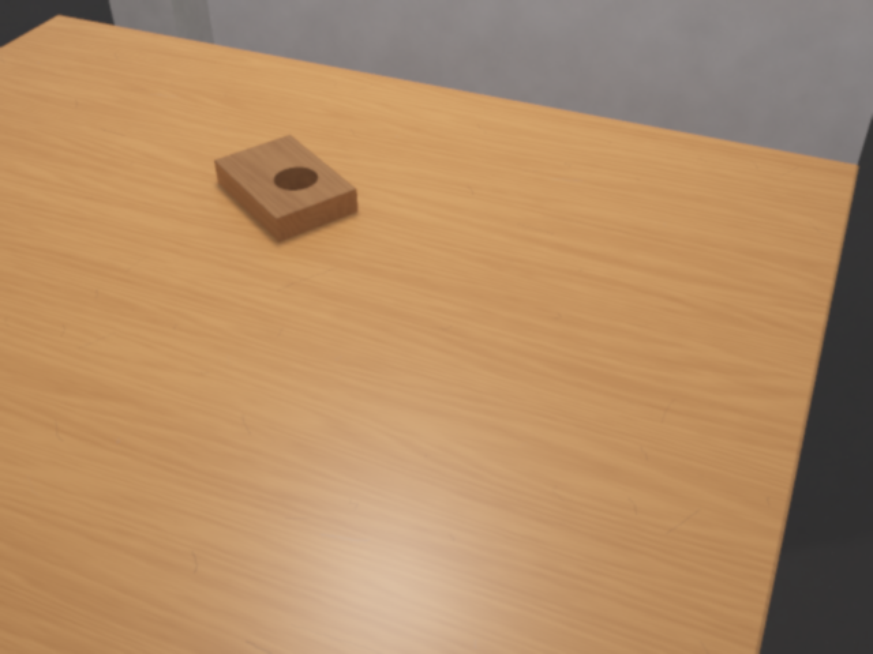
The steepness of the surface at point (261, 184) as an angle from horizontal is 0 deg.
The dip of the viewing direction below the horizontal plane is 40 deg.
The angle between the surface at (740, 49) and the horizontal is 90 deg.
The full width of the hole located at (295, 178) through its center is 4 cm.
